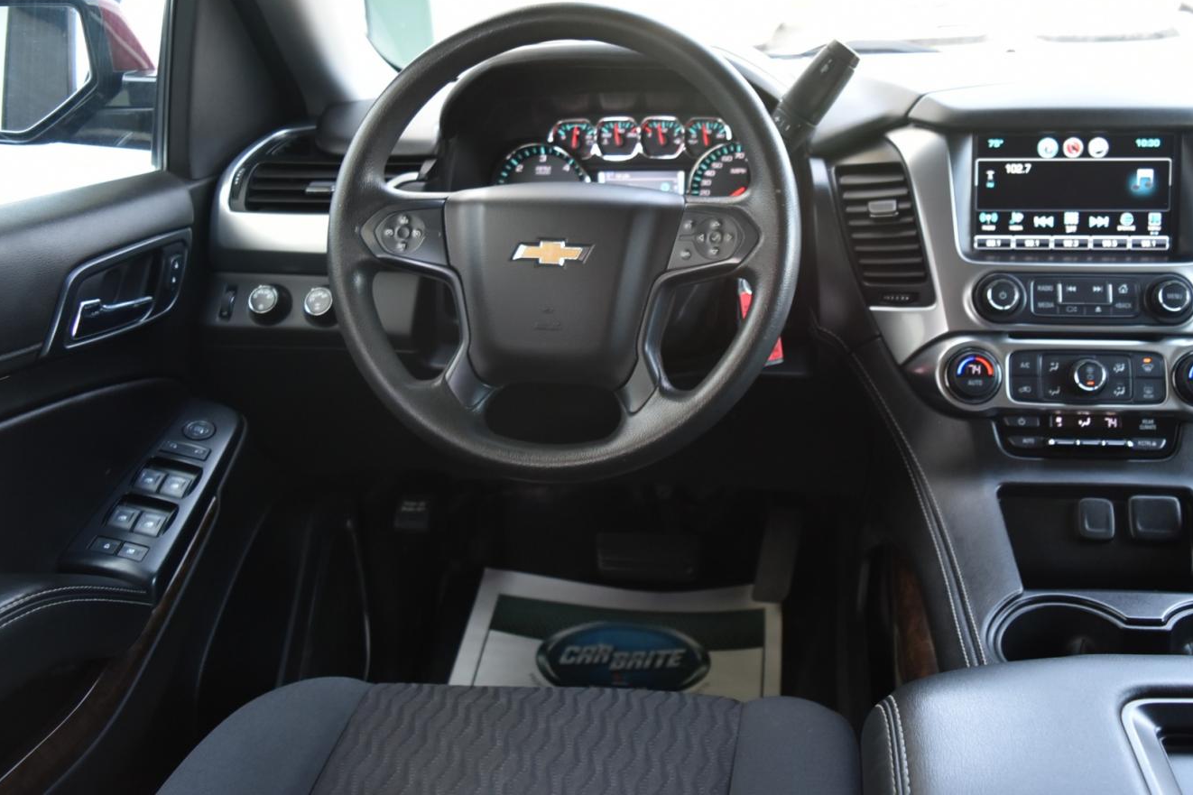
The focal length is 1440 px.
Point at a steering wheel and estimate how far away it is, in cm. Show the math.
Location: (564, 265)
Edge pixels: (336, 288), (800, 239)
Apparent size = √((800 - 336)² + (288 - 239)²) = 467 px
Actual size ≈ 37.2 cm
Depth = focal length × actual size / apparent size = 1440 × 37.2 / 467 = 114.7 cm
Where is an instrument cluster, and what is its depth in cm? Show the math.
Location: (635, 156)
Edge pixels: (507, 153), (746, 156)
Apparent size = √((746 - 507)² + (156 - 153)²) = 239 px
Actual size ≈ 22.8 cm
Depth = focal length × actual size / apparent size = 1440 × 22.8 / 239 = 137.4 cm
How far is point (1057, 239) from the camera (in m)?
1.264
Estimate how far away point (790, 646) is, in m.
1.591
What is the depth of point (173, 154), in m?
1.398
